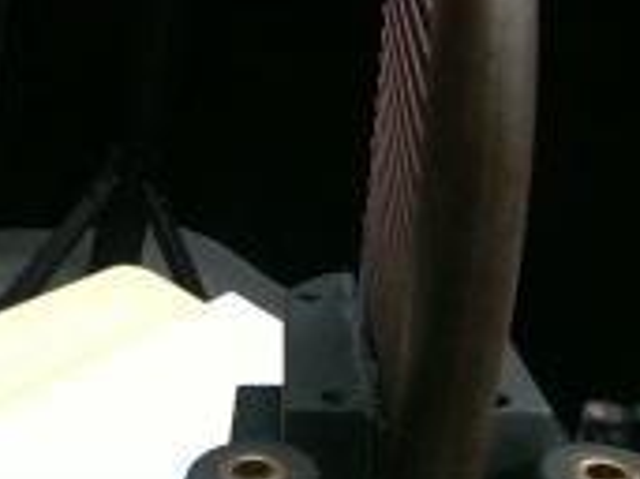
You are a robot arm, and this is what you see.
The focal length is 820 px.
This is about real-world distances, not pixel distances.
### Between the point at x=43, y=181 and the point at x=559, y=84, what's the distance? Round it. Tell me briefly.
That's roughly 100 cm.

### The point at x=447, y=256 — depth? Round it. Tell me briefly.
6 cm.

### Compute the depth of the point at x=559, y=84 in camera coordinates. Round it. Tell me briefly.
Close to 128 cm.

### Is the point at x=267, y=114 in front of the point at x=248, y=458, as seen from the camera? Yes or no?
no

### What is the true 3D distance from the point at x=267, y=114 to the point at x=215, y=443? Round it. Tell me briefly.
114 cm

